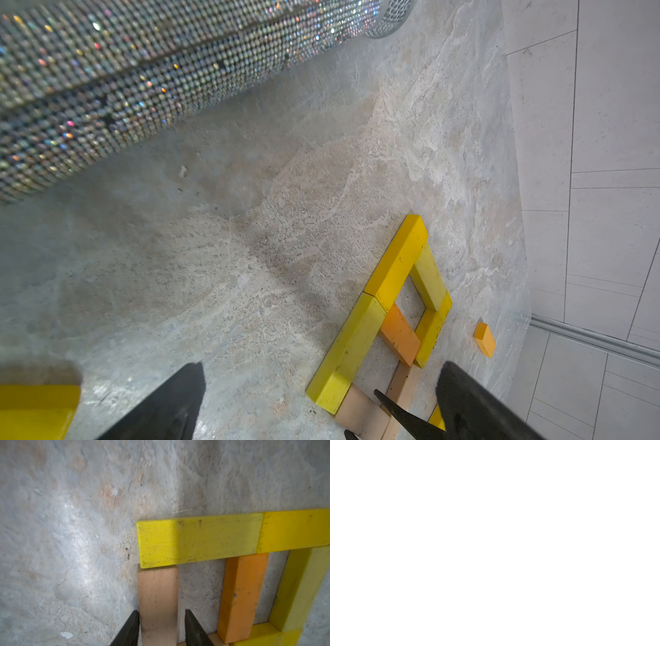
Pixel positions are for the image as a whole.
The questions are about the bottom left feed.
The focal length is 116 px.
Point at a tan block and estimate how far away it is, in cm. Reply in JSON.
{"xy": [158, 591], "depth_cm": 7.9}
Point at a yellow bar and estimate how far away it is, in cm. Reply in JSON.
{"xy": [196, 540], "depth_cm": 8.1}
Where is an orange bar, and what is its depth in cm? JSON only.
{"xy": [243, 597], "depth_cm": 10.4}
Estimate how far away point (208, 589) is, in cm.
11.5
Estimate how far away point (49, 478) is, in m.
0.07
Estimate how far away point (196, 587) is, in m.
0.11
